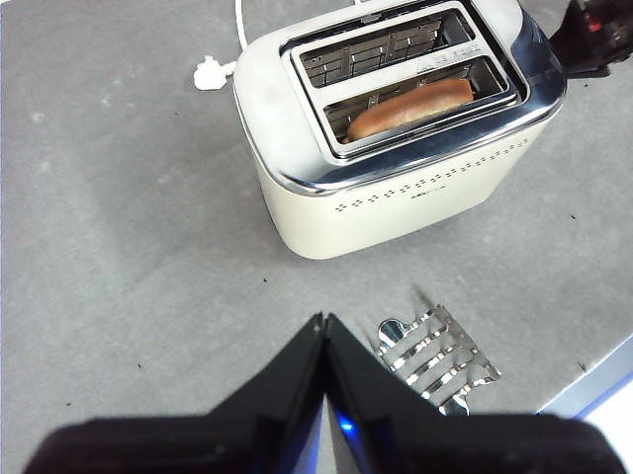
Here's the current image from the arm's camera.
The point at (566,372) sits 449 mm from the camera.
The straight-line distance between the point at (566,372) and the point at (582,347) is 33 mm.
The point at (616,216) has a depth from the camera of 506 mm.
The depth of the rack @ (436,357) is 453 mm.
Of the point at (386,80) and the point at (582,347), the more remote from the camera is the point at (582,347).
The point at (123,336) has a depth from the camera of 459 mm.
The point at (386,80) lies at a distance from the rack @ (436,357) of about 273 mm.
In camera coordinates, the point at (79,120) has a depth of 552 mm.
